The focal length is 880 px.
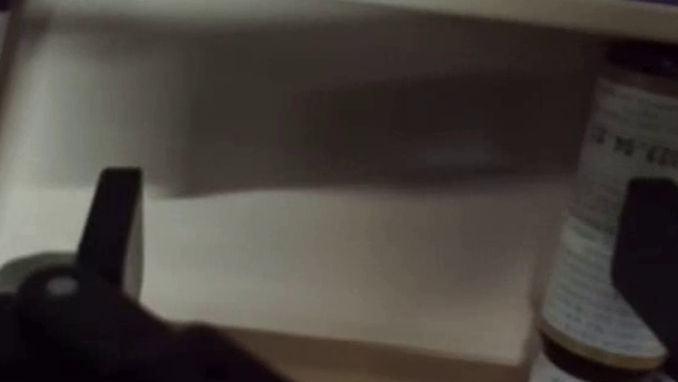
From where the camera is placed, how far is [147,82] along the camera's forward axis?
0.174 m

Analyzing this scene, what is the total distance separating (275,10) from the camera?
173 mm

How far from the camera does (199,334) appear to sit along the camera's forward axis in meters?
0.099

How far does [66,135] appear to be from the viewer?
0.175 meters

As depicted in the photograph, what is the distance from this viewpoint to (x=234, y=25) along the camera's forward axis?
0.173 m

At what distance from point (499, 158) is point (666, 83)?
0.038 meters

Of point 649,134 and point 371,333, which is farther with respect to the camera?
point 371,333

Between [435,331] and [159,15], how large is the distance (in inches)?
3.56

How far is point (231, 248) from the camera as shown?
18.8 centimetres

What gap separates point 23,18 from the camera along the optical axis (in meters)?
0.166

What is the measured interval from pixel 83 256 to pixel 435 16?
90 mm

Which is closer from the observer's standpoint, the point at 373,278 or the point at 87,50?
the point at 87,50

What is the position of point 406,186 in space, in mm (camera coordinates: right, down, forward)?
(14, -1, 189)

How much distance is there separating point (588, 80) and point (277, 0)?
2.59 inches

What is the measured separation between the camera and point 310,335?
0.196 metres

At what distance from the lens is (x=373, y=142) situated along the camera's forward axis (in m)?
0.185

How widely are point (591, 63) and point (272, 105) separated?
0.214 feet

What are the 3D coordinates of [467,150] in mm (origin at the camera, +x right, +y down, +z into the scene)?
(26, -9, 188)

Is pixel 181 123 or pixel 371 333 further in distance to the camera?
pixel 371 333

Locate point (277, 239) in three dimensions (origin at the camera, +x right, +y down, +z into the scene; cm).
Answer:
(-1.3, 1.0, 18.8)

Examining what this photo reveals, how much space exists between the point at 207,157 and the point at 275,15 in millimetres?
32
